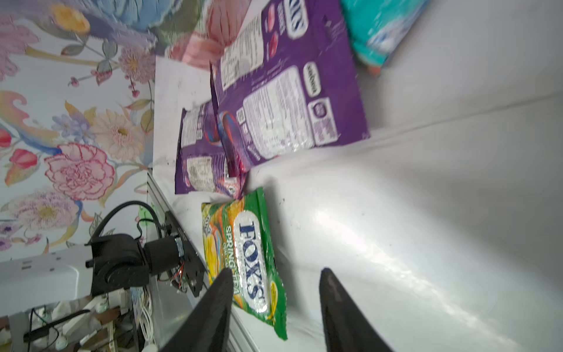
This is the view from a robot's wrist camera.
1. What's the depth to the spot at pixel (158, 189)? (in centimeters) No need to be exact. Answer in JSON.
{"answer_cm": 55}
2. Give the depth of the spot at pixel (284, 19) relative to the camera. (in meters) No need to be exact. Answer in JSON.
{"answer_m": 0.15}
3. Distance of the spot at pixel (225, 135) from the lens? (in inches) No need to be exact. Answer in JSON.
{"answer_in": 9}
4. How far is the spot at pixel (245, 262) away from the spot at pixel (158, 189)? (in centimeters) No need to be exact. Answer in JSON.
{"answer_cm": 45}
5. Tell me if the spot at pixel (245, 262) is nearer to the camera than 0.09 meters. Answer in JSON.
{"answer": false}
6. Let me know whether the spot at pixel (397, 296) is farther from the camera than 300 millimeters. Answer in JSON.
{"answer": false}
